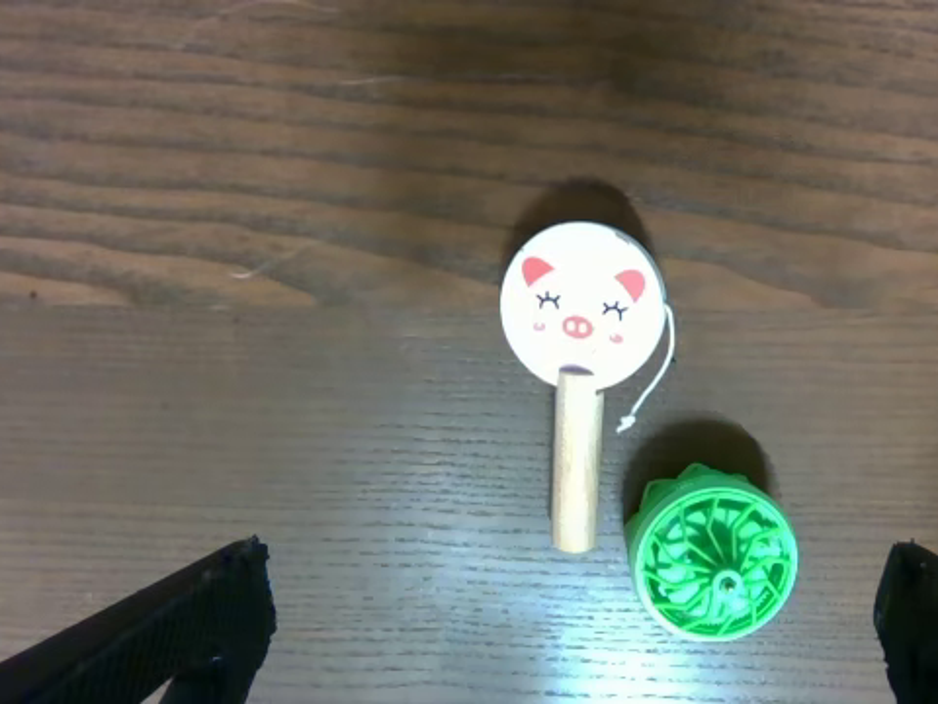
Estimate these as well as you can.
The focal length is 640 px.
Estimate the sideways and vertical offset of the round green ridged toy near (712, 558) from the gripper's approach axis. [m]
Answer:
0.045 m right, 0.067 m down
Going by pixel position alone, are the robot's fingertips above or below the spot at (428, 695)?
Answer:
above
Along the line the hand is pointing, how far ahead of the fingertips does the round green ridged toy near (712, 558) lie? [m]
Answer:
0.074 m
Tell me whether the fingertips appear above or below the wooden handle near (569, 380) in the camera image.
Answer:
below
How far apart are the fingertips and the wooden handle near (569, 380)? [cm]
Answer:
9.9 cm
